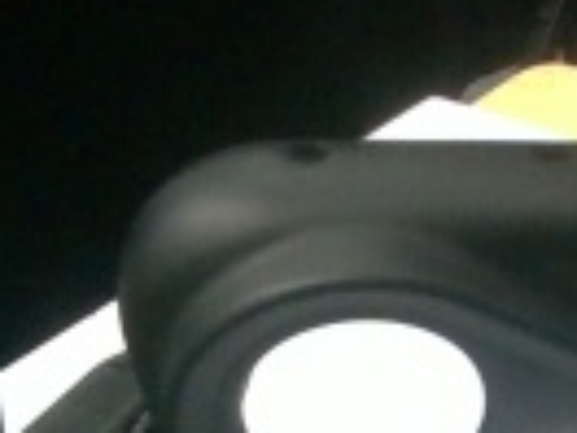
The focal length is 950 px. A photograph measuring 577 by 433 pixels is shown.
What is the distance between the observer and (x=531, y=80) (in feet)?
2.063

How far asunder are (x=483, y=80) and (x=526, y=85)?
97.4 cm

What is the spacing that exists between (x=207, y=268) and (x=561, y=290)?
2.5cm

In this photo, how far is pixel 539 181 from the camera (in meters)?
0.067

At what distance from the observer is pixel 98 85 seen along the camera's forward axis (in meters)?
1.139

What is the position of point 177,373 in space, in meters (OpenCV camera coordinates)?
(-0.008, 0.011, 0.070)

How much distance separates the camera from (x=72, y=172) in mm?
1144

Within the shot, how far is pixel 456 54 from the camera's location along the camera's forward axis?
5.020ft

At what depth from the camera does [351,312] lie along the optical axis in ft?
0.215

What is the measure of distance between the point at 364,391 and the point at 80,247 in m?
1.125

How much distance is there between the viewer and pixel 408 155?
71mm

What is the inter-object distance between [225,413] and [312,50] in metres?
1.289

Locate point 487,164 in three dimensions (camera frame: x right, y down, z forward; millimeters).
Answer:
(15, -4, 69)

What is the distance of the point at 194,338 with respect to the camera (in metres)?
0.069

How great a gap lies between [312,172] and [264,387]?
0.016 metres

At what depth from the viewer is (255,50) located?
4.189ft

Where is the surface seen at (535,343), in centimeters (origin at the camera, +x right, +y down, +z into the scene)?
(1.7, 0.9, 6.5)
